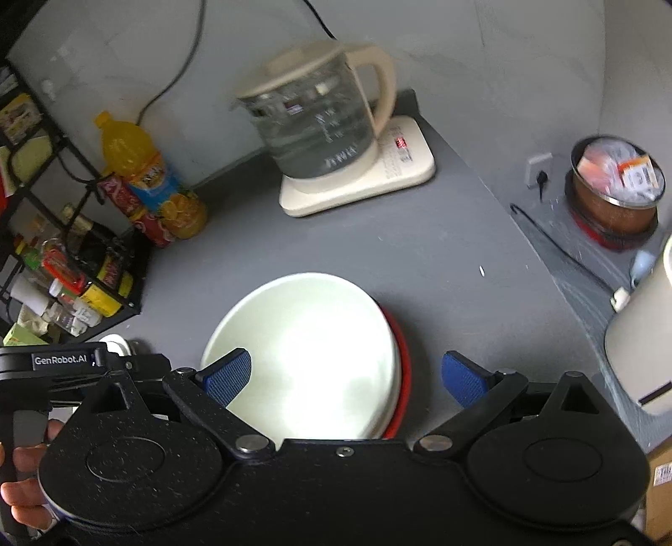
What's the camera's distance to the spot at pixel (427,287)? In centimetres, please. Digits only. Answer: 30.4
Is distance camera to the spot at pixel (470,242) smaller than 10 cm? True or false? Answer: False
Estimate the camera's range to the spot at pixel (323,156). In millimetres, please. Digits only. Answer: 342
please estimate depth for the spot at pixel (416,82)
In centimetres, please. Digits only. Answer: 43.9
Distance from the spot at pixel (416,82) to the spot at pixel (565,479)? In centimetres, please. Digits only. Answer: 54.6
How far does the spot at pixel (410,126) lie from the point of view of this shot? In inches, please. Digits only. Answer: 16.5
